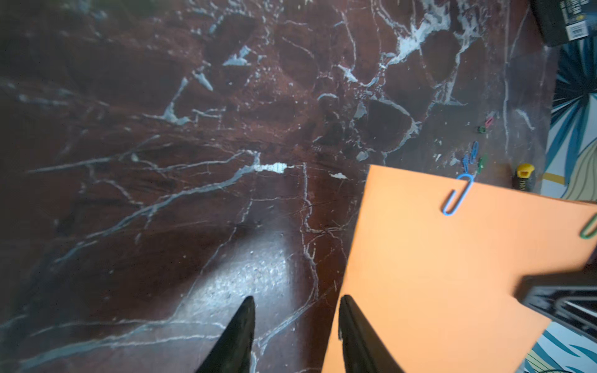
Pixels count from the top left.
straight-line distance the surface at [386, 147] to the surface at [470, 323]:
5 in
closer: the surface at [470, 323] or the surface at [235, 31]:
the surface at [235, 31]
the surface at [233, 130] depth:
4 in
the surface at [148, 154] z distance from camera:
4 in
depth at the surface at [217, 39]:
4 in
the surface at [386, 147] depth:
7 in
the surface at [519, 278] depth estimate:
5 in
